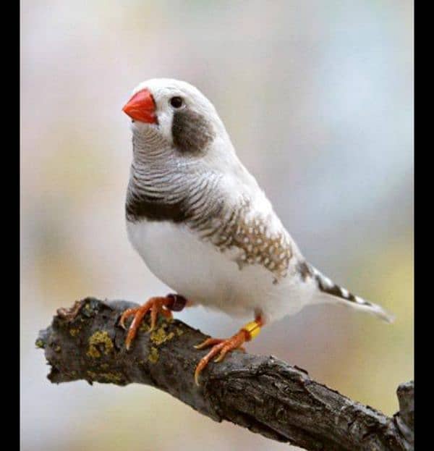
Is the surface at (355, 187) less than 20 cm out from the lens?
no
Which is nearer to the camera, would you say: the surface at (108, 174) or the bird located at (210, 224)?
The bird located at (210, 224), I think.
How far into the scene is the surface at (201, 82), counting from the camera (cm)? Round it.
36 cm.
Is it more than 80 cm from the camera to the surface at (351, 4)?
no
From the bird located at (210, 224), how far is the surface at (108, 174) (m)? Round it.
Straight line: 0.08 m.
